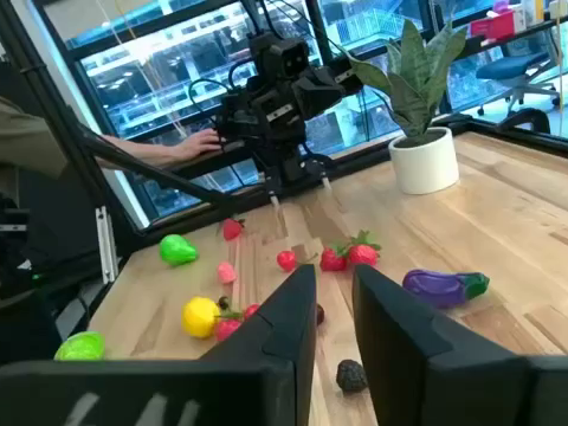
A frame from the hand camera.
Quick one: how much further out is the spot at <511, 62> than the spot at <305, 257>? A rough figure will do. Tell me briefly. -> Something like 2922 millimeters.
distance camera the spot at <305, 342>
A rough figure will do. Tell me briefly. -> It's 74 millimeters away.
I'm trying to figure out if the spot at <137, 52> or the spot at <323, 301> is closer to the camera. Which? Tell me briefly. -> The spot at <323, 301> is the nearer one.
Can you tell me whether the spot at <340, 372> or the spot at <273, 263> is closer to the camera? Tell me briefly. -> That's the spot at <340, 372>.
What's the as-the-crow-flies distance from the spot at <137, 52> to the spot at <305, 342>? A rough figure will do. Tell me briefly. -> Best guess: 3753 millimeters.
